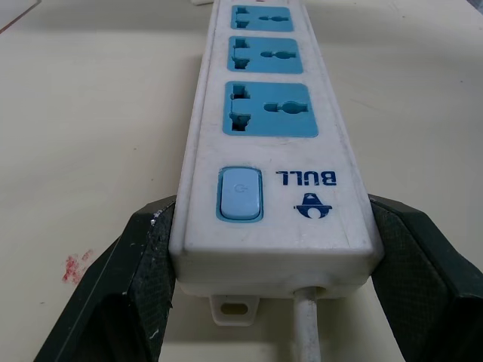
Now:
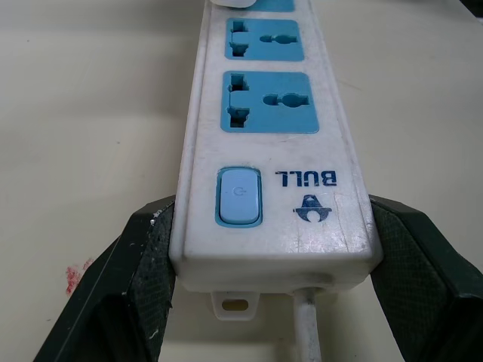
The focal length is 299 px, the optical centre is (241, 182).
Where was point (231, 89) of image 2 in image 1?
[233, 97]
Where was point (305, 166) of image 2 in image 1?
moved
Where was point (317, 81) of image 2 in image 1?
[315, 94]
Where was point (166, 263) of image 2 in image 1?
on the gripper
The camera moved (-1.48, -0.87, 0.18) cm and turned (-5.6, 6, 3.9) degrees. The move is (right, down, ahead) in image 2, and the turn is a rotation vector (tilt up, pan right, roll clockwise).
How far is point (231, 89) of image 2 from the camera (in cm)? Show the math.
Match in image 1: (233, 97)
Lens distortion: small
Corrected for the turn = (233, 97) rotated by (5.6, -6, -3.9) degrees = (194, 65)
Parallax in x = 194 − 231 = -37 px
Pixels from centre = 194 − 241 = -47 px
Depth = (focal length × move right − pixels from centre × move ahead) / parallax = (299 × (-1.48) − (-47) × 0.18) / (-37) = (-442.52 − (-8.46)) / (-37) = -434.06 / (-37) = 11.7 cm
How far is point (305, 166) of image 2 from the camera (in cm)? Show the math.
Match in image 1: it moved, so can't triangulate
Depth ≈ 8.9 cm
